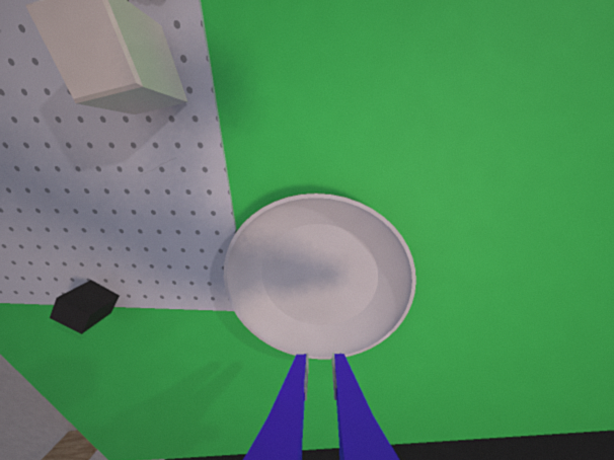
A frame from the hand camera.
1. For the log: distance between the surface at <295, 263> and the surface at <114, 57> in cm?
14 centimeters
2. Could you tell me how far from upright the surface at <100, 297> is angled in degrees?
0°
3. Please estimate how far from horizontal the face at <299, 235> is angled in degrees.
0°
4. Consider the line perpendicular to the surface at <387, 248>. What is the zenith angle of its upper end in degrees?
29°
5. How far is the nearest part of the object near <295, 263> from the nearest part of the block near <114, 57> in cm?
8 centimeters
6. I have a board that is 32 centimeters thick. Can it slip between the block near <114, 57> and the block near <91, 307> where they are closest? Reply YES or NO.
NO
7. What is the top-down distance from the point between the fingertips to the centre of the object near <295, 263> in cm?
1 centimeter
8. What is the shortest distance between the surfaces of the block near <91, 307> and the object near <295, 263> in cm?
11 centimeters
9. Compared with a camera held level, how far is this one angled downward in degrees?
70°
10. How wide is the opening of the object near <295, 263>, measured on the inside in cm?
14 centimeters
